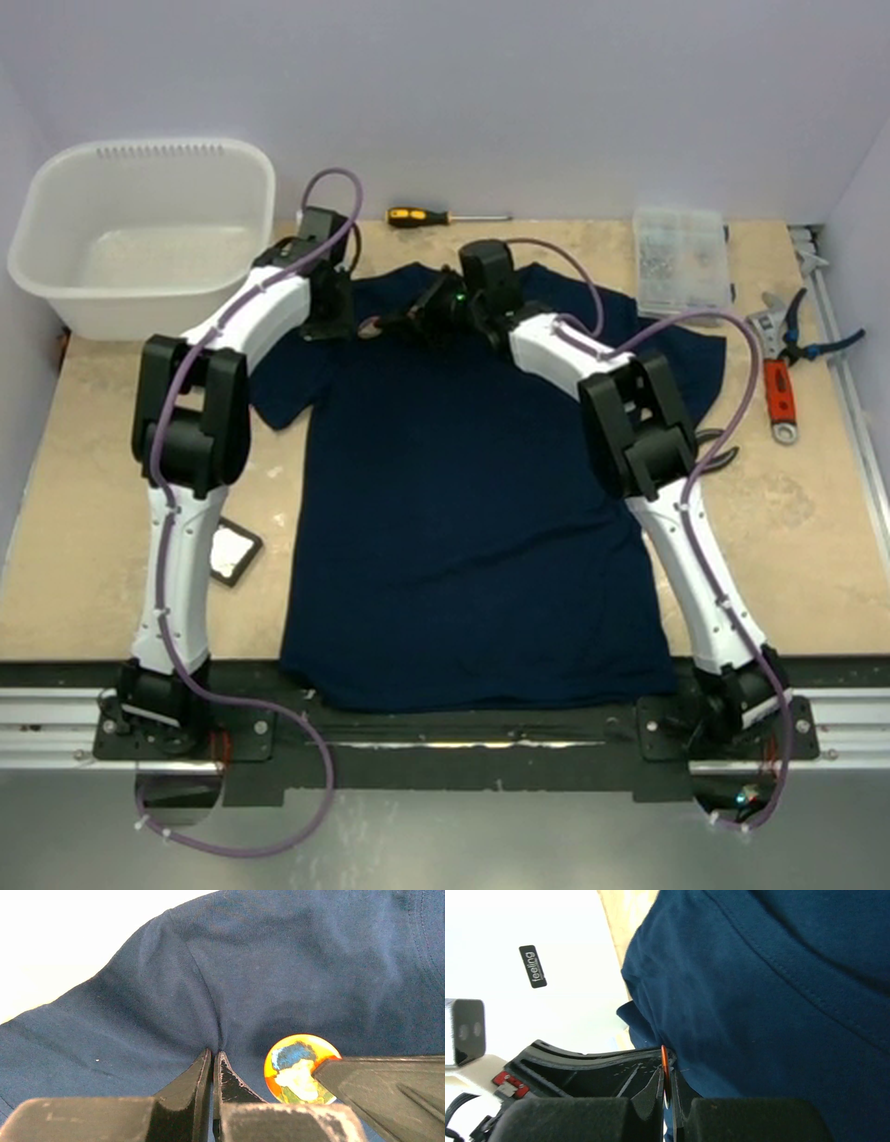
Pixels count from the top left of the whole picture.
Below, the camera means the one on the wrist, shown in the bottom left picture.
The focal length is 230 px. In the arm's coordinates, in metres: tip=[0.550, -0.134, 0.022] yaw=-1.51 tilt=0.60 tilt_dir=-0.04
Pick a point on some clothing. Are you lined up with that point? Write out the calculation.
Clothing: pixel (261, 969)
Where the gripper would land, going straight down: (214, 1054)
Gap right in the image ≈ 0.026 m
Gap up in the image ≈ 0.054 m
Image right, in the arm's axes = (cos(yaw), sin(yaw)) = (cos(-1.51), sin(-1.51)) = (0.061, -0.998)
Image up, in the arm's axes = (-sin(yaw), cos(yaw)) = (0.998, 0.061)
Move = gap right × image right + gap up × image up = 0.026 × (0.061, -0.998) + 0.054 × (0.998, 0.061) = (0.055, -0.023) m
New position = tip + move = (0.550, -0.134) + (0.055, -0.023) = (0.605, -0.157) m
Distance to move = √(0.055² + (-0.023)²) = 0.060 m
Lined up (within 0.02 m)? 0.060 ≥ 0.02, so no
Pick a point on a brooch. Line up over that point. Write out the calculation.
Brooch: pixel (294, 1066)
Where the gripper would land, going straight down: (214, 1054)
Gap right in the image ≈ 0.042 m
Gap up in the image ≈ 0.003 m
Image right, in the arm's axes = (cos(yaw), sin(yaw)) = (cos(-1.51), sin(-1.51)) = (0.061, -0.998)
Image up, in the arm's axes = (-sin(yaw), cos(yaw)) = (0.998, 0.061)
Move = gap right × image right + gap up × image up = 0.042 × (0.061, -0.998) + 0.003 × (0.998, 0.061) = (0.006, -0.042) m
New position = tip + move = (0.550, -0.134) + (0.006, -0.042) = (0.556, -0.176) m
Distance to move = √(0.006² + (-0.042)²) = 0.042 m
Lined up already (within 0.02 m)? 0.042 ≥ 0.02, so no
